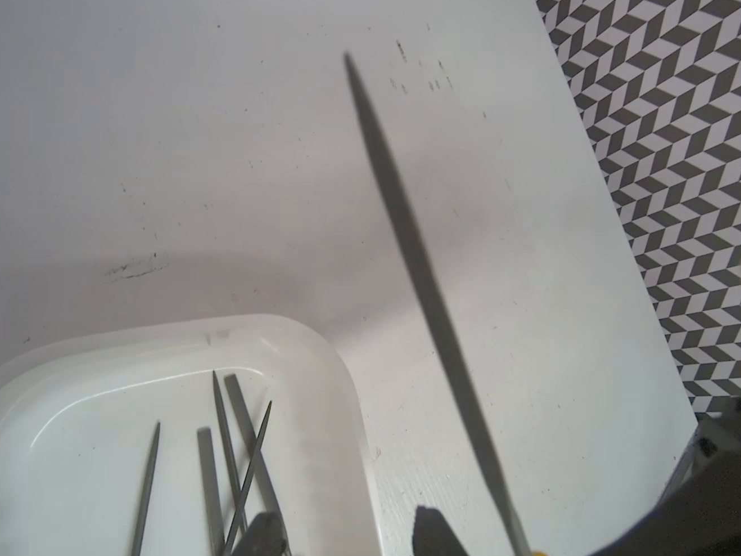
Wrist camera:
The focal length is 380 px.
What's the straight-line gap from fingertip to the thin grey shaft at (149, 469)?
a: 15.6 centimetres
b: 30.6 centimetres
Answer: a: 15.6 centimetres
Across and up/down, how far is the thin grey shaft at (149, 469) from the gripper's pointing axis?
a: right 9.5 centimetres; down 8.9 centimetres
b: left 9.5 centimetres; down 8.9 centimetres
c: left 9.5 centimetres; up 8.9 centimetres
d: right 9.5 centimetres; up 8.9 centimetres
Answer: b: left 9.5 centimetres; down 8.9 centimetres
